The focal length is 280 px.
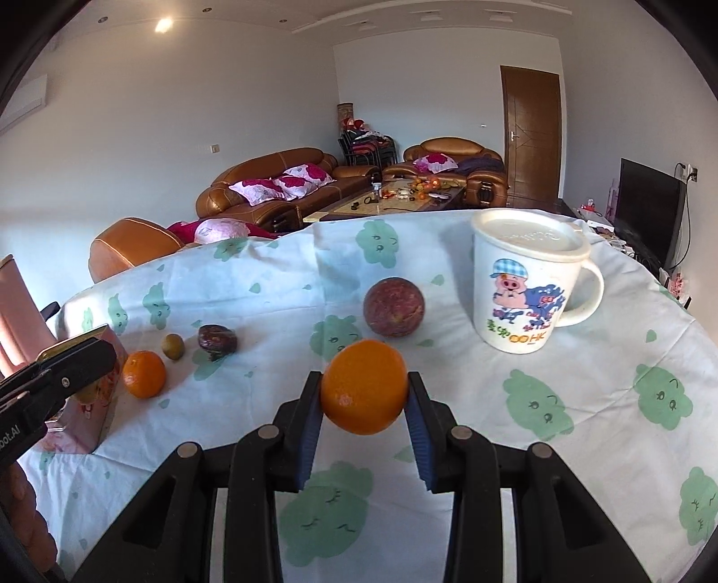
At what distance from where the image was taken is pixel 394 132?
3.63 m

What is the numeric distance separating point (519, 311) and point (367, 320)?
0.12 m

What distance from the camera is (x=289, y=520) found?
0.12 m

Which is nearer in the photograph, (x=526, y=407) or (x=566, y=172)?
(x=526, y=407)

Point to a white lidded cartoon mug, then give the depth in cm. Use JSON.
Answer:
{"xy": [529, 280], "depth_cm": 15.7}

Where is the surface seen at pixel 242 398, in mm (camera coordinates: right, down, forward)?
(-94, 70, 194)

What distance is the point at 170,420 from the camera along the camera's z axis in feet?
0.57

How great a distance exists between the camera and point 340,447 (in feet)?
0.51

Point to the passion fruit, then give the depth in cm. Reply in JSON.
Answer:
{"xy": [394, 306], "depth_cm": 21.0}

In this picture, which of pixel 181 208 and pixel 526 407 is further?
pixel 181 208

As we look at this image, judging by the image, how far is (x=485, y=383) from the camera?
18.4cm

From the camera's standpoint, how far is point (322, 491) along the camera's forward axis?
0.13 meters

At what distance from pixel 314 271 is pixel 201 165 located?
2.79 m

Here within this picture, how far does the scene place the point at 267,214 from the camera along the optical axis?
193.7 centimetres

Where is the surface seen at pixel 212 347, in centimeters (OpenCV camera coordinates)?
(-13.1, 3.4, 21.6)

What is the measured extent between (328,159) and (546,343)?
12.600ft

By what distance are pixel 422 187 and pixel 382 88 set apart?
2872mm

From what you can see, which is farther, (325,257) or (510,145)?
(510,145)

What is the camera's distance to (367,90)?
132.59 inches
